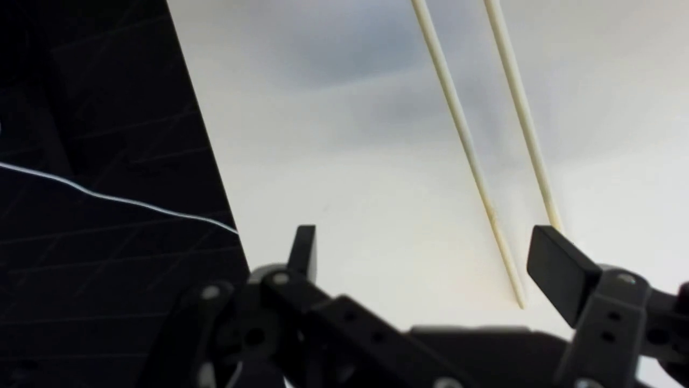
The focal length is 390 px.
Measured from the camera, the sticks at pixel [462, 121] are 20.9 cm away.
Depth-wise, of the spot at [149, 304] and the spot at [599, 217], the nearer is the spot at [599, 217].
Judging by eye, the spot at [450, 141] is 21.2 cm from the camera.
The spot at [123, 247] sits 121.6 cm from the camera.
The camera's distance to the spot at [84, 303] comes out to 132.3 cm.
